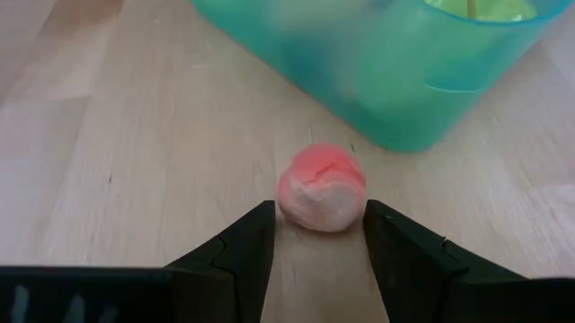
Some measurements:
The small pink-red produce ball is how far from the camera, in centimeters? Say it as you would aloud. Ten centimetres.
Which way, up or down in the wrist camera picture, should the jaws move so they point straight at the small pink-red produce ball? Up.
